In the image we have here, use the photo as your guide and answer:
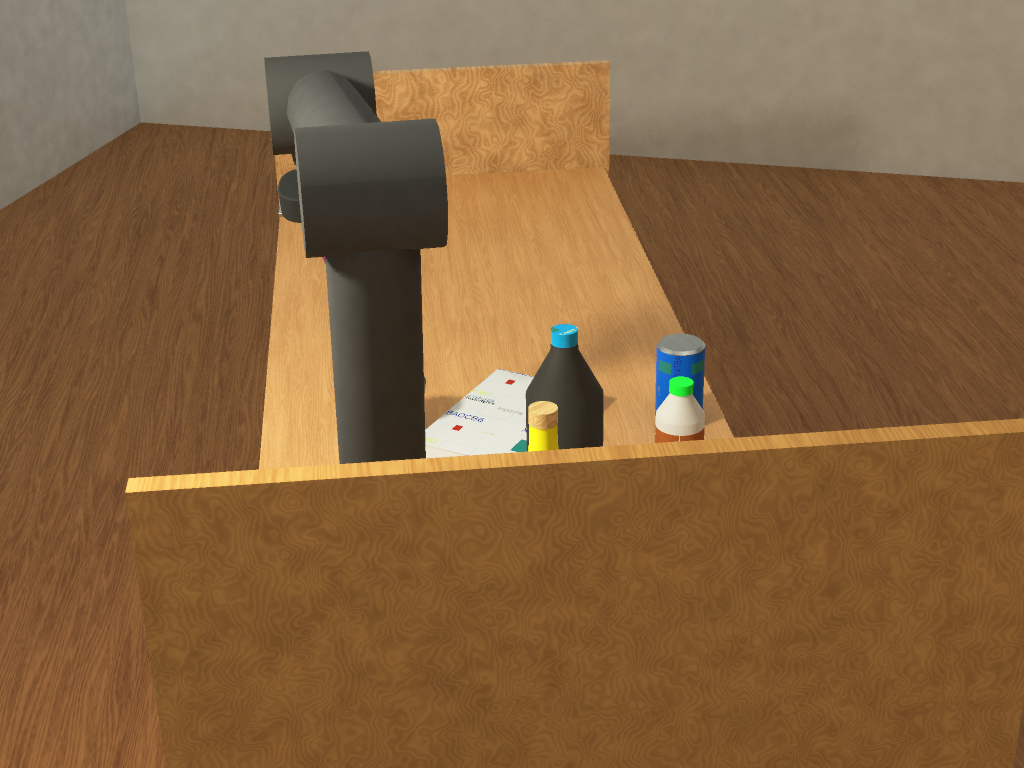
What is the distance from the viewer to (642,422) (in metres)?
2.206

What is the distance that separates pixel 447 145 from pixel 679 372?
1160mm

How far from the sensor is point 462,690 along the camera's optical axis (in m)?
1.184

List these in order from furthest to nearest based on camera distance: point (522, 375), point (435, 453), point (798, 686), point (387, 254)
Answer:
point (522, 375)
point (435, 453)
point (387, 254)
point (798, 686)

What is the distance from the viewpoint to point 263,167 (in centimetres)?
529.7

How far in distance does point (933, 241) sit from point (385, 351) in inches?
138.17

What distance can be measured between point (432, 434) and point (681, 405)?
0.359 metres

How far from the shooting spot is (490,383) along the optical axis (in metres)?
2.270

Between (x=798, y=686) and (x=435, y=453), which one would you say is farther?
(x=435, y=453)

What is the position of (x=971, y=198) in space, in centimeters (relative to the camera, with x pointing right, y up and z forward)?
(142.7, 57.6, 489.7)

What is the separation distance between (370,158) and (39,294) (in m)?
3.323

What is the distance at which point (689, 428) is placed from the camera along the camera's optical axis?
6.493 ft

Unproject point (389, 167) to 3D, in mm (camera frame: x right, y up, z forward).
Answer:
(-98, 172, 1255)

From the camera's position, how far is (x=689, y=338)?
7.097 feet

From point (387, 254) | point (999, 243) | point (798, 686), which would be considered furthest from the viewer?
point (999, 243)

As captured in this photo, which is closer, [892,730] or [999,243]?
[892,730]

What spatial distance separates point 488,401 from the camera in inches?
87.36

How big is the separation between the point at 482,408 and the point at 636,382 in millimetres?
256

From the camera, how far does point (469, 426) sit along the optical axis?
2153mm

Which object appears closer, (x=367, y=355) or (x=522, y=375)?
(x=367, y=355)

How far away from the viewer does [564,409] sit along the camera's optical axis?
1.740 meters

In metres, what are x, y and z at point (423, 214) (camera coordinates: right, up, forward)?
(-0.071, 0.136, 1.267)

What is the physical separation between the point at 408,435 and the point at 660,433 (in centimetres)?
63.6
